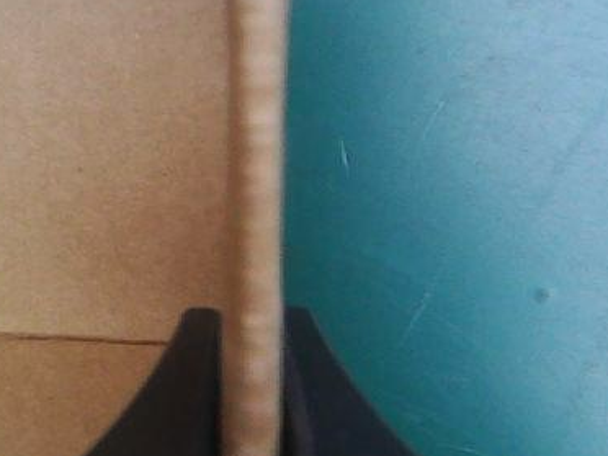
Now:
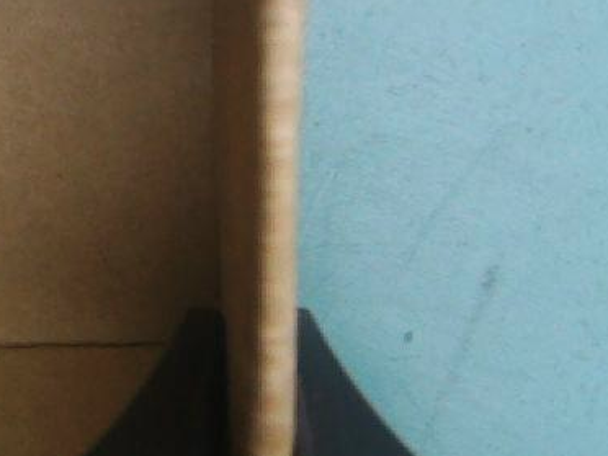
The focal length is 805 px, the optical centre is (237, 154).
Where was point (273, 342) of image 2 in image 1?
moved
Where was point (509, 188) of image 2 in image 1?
out of view
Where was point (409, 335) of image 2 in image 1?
[542, 294]
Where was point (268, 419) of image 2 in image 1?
moved
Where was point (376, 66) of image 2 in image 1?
out of view
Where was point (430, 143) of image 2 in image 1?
[564, 62]
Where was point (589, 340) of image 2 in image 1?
out of view
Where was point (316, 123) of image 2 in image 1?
[420, 48]
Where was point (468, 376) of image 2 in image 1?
out of view
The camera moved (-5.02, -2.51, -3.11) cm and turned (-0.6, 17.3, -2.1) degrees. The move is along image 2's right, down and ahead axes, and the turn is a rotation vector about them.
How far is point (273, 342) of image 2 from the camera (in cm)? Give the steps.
Same point in image 1: it moved, so can't triangulate
Estimated depth ≈ 8.2 cm
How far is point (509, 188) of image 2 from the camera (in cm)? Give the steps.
Same point in image 1: out of view, so can't triangulate
Estimated depth ≈ 30.9 cm
